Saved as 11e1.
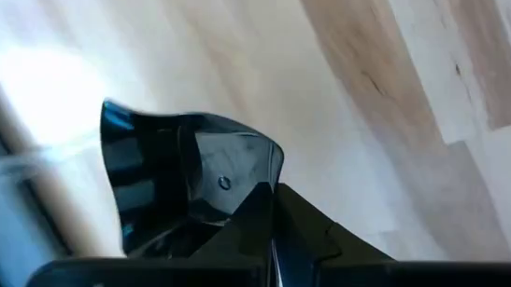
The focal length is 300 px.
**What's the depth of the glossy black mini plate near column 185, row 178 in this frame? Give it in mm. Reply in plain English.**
Around 128 mm.

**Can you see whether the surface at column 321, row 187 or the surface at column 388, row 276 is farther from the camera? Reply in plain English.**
The surface at column 321, row 187 is farther.

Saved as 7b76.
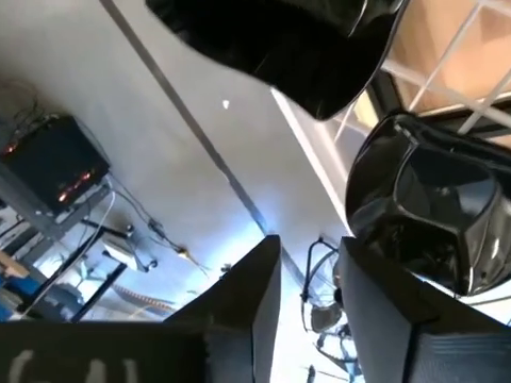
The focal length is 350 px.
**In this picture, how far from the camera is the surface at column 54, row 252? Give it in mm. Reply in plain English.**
It's 2850 mm away.

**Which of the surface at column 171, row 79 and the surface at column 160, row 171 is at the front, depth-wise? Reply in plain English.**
The surface at column 171, row 79 is nearer the lens.

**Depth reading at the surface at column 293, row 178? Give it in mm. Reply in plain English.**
It's 1764 mm away.

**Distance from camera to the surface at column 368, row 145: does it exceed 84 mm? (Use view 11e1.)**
yes

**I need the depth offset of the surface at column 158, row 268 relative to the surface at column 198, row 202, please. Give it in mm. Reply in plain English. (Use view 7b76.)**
By about 1228 mm.

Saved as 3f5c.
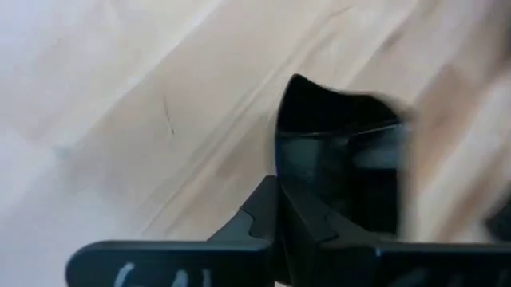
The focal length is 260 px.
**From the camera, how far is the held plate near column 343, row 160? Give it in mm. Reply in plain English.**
144 mm, roughly.

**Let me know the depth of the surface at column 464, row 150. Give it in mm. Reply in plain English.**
The camera is 186 mm from the surface at column 464, row 150.

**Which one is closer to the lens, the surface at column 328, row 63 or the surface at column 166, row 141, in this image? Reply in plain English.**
Going with the surface at column 166, row 141.

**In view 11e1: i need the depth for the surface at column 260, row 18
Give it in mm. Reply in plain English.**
199 mm, roughly.

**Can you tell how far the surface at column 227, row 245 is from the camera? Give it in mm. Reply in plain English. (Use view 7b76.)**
Depth: 2605 mm.

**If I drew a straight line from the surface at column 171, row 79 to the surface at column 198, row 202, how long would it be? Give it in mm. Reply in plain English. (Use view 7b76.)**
Around 912 mm.

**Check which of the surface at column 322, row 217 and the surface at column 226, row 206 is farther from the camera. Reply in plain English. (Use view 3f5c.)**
The surface at column 226, row 206, I'd say.

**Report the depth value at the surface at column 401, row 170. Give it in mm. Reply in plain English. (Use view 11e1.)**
Roughly 197 mm.

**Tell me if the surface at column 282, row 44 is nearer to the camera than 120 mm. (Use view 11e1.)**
no

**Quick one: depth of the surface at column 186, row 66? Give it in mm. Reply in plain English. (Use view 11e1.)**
Estimated at 225 mm.

